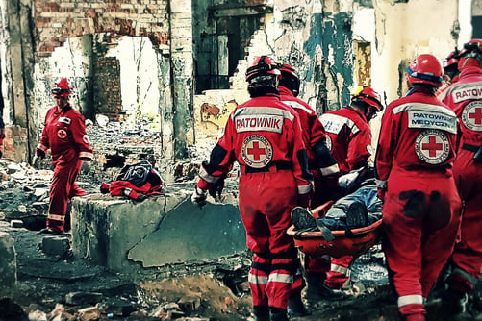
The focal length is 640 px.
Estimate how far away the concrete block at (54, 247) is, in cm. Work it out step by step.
Edges: (38, 246), (70, 246)
Physical span ≈ 33.9 cm
Span in the image = 70 − 38 = 32 px
Distance = focal length × physical span ÷ span in the image = 640 × 33.9 ÷ 32 = 678.0 cm
